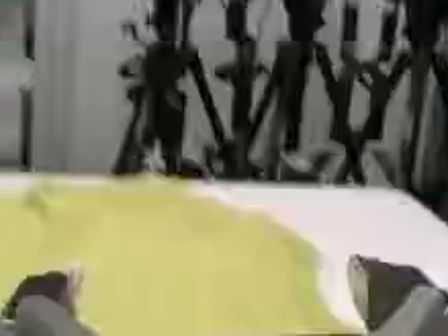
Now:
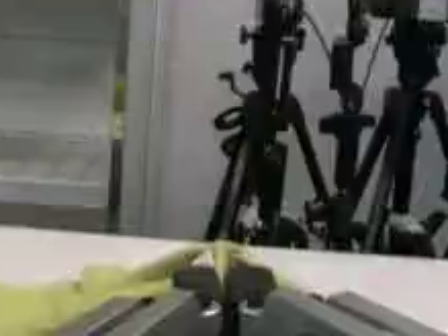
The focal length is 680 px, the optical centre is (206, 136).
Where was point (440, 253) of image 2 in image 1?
[328, 184]
